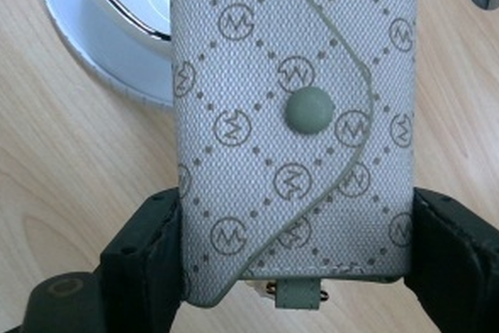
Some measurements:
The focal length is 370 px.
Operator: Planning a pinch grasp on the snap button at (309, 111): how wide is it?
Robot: About 1.0 centimeters across.
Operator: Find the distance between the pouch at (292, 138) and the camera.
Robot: About 8.0 centimeters from the camera.
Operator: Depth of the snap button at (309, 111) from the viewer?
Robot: Approximately 7.7 centimeters.
